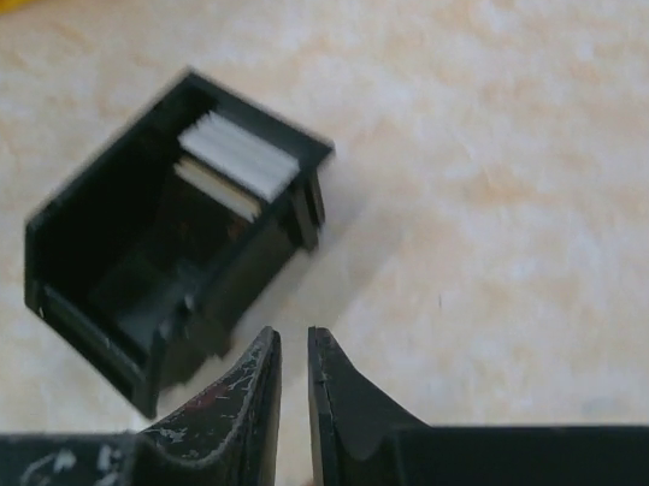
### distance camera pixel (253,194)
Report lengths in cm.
about 31.6 cm

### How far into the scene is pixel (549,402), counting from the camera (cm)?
about 29.3 cm

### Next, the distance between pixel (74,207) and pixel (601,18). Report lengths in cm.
about 42.2 cm

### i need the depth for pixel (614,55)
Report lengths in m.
about 0.409 m

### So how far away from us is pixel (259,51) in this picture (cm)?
about 45.3 cm

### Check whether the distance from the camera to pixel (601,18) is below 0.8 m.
yes

